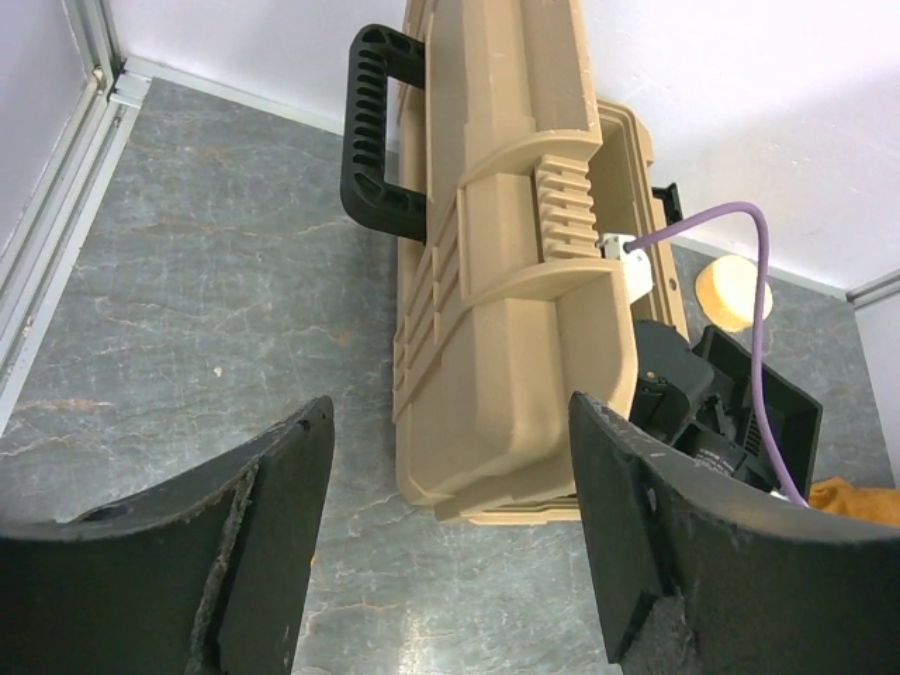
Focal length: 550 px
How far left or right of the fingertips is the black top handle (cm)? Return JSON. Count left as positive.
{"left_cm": 4.4}

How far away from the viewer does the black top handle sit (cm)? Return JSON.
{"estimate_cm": 34.0}

